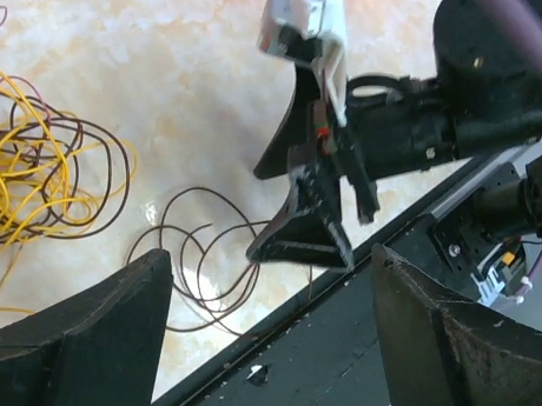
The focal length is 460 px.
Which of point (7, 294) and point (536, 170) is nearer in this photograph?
point (7, 294)

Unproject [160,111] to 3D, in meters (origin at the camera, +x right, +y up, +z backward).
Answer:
(-0.090, 0.075, -0.376)

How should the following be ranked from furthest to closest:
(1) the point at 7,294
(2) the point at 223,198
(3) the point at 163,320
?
(2) the point at 223,198 → (1) the point at 7,294 → (3) the point at 163,320

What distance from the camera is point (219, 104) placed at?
40.6 cm

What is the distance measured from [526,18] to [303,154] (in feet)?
0.44

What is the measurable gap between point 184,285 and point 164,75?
0.17 metres

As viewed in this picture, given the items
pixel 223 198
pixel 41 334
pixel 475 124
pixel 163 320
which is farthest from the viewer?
pixel 223 198

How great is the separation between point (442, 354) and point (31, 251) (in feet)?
0.95

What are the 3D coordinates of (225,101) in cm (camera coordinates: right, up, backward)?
(-4.0, 9.0, -41.0)

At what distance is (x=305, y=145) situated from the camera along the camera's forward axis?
0.844 ft

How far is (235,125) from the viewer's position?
410 millimetres

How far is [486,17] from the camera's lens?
0.20 m

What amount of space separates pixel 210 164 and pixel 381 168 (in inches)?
6.08

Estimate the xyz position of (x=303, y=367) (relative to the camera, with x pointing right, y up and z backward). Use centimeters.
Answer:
(2.7, -13.8, -38.6)

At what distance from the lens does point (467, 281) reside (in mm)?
511

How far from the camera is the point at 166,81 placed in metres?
0.38

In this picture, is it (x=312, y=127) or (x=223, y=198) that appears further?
(x=223, y=198)

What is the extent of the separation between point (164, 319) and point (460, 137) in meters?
0.21

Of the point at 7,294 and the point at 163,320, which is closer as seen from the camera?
the point at 163,320

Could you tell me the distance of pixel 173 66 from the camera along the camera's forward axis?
0.39m

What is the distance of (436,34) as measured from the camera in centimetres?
21.3

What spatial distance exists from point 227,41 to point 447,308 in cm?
38.3

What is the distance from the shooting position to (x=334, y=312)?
1.367 ft
